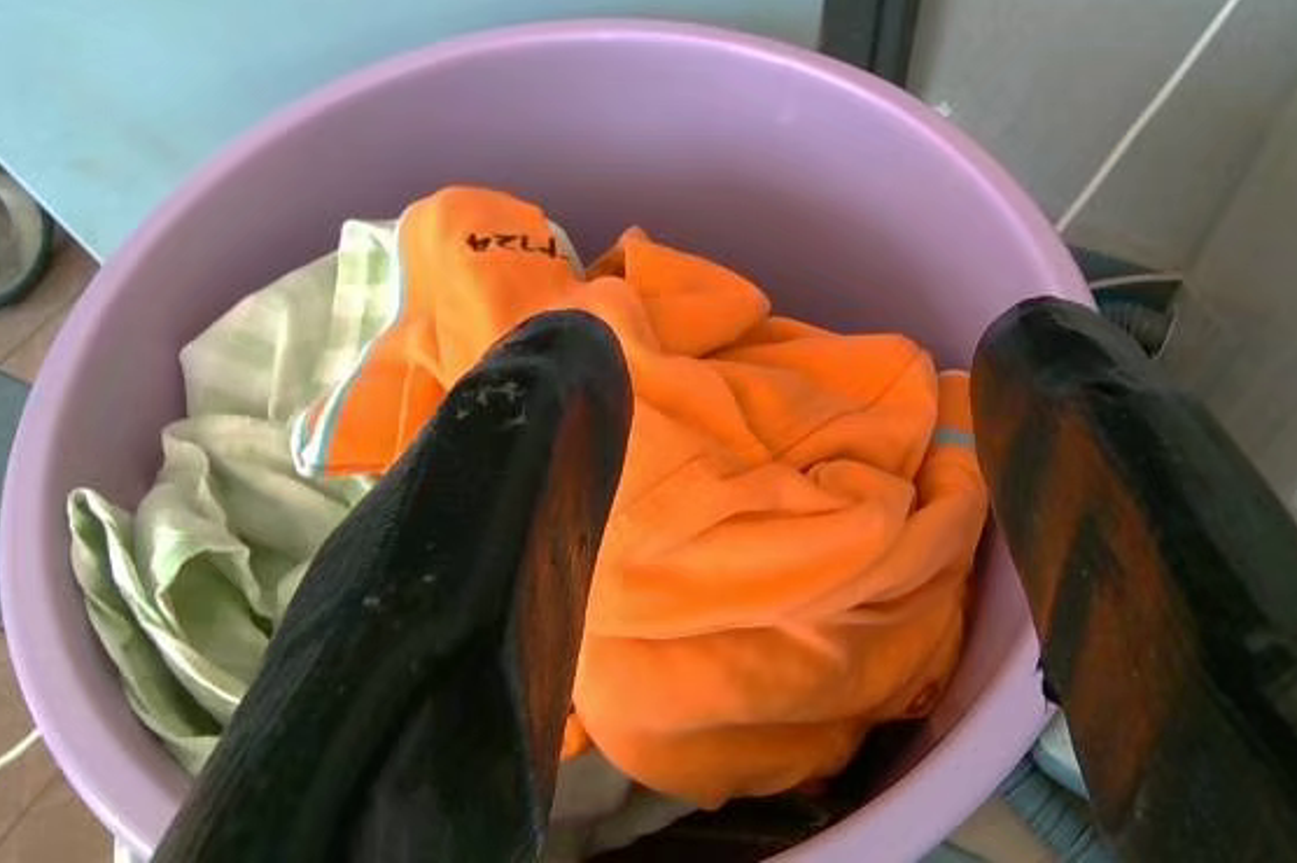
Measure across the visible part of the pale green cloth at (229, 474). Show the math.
Actual span ~ 15.8 cm
Opposite edges: (115, 665), (379, 225)
Span in the image = sqrt((379 - 115)**2 + (665 - 225)**2) = 513 px
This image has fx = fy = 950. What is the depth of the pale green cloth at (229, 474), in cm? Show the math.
Depth = focal length * actual span / span in the image = 950 * 15.8 / 513 = 29.3 cm
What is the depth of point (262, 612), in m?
0.263
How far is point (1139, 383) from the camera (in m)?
0.080
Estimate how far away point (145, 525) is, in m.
0.260
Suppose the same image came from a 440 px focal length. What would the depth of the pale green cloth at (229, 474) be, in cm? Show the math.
Depth = focal length * actual span / span in the image = 440 * 15.8 / 513 = 13.6 cm
